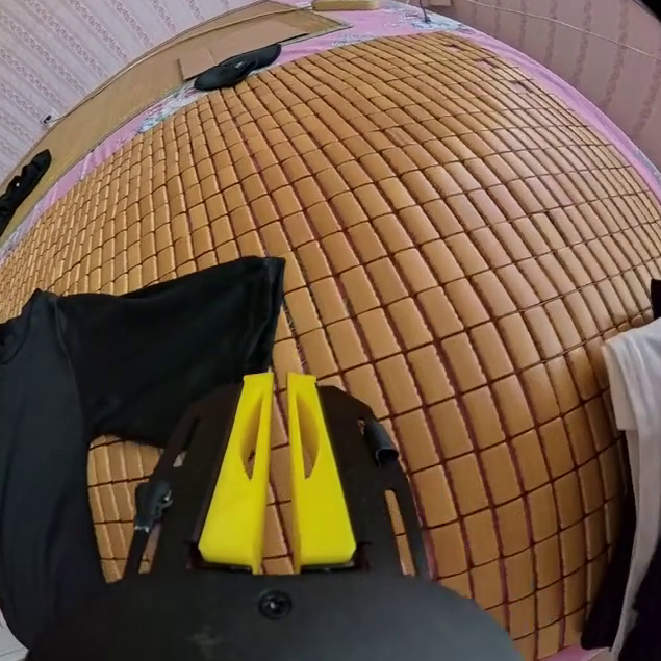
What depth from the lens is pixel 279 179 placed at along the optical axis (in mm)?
295

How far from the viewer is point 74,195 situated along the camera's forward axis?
0.422m

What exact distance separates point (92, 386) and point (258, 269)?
239mm

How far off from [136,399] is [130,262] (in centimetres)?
17.4

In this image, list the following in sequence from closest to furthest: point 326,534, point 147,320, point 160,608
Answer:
1. point 160,608
2. point 326,534
3. point 147,320

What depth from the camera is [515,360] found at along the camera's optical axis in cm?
20.1

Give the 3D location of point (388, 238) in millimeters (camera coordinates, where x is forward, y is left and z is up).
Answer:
(250, -52, 79)

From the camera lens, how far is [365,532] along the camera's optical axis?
5.8cm

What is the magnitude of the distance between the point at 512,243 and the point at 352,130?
0.214m

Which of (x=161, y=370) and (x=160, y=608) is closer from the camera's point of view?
(x=160, y=608)

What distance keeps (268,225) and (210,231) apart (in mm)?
68

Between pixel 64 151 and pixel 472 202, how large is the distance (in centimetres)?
108.9

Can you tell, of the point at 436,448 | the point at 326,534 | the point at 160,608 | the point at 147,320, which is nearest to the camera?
the point at 160,608

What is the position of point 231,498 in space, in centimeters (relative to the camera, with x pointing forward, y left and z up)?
(6.1, 2.3, -4.1)

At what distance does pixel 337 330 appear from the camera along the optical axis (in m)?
0.230

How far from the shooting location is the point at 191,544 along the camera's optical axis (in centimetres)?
4.7

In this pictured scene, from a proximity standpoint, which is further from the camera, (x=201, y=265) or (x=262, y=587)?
(x=201, y=265)

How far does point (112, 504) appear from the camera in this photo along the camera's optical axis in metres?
0.217

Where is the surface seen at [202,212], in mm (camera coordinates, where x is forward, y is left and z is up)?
(302, 140, 139)

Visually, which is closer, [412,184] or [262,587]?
[262,587]

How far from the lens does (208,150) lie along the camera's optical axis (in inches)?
13.63

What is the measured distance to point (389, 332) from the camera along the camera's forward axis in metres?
0.222

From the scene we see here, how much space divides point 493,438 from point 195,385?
9.79 inches
